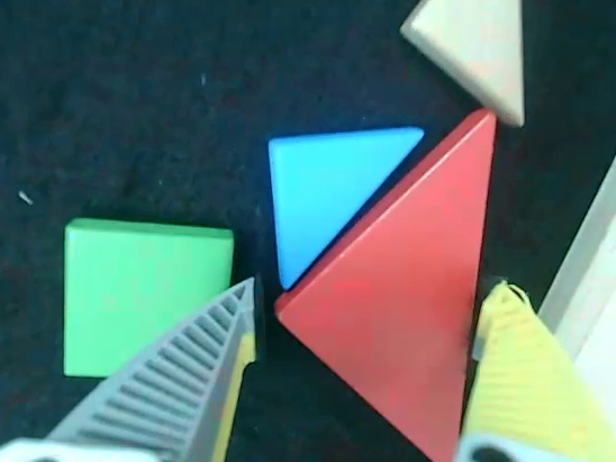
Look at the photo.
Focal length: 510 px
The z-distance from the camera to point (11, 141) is 10.9 cm.
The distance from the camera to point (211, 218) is 11.7 cm.
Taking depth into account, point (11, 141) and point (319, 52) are 7.0 cm apart.
